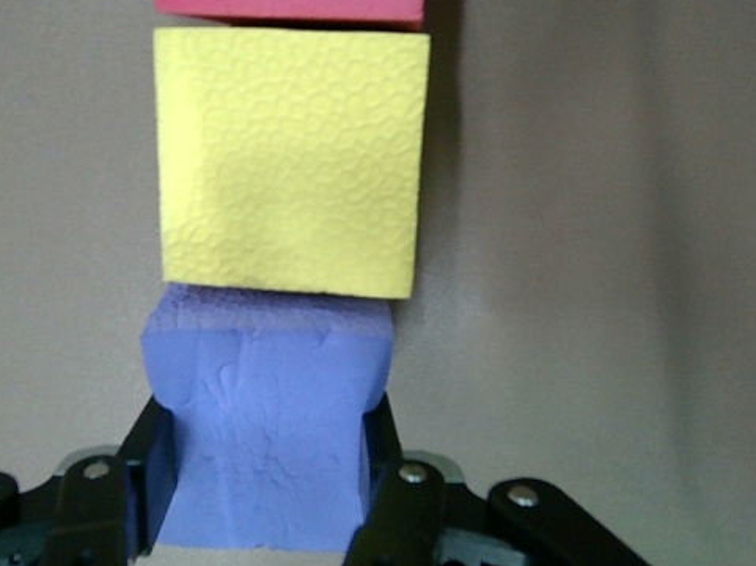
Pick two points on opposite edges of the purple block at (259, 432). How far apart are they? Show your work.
Actual size ≈ 6.1 cm
Opposite edges: (250, 547), (271, 295)
Size in the image = sqrt((271 - 250)^2 + (547 - 295)^2) = 253 px
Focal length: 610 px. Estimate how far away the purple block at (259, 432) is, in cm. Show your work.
Depth = focal length * actual size / size in the image = 610 * 6.1 / 253 = 14.7 cm
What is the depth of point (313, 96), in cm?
13.1
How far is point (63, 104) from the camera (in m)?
0.196
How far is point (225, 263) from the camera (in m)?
0.143
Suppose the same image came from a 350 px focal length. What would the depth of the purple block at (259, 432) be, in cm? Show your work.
Depth = focal length * actual size / size in the image = 350 * 6.1 / 253 = 8.4 cm
